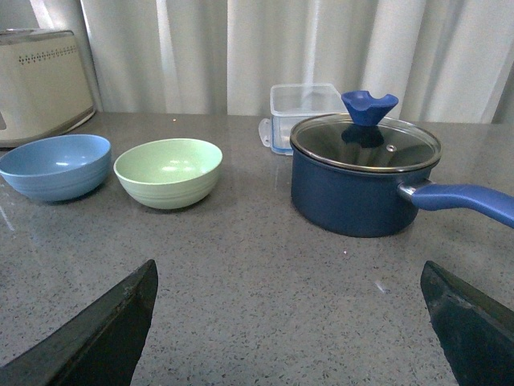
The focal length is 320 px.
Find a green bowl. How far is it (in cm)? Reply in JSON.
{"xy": [166, 173], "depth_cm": 47.0}
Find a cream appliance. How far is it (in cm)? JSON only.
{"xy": [45, 92], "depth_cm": 59.8}
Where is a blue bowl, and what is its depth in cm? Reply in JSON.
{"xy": [34, 166], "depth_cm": 44.9}
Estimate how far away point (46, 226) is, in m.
0.382
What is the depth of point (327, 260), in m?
0.329
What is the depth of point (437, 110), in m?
0.719
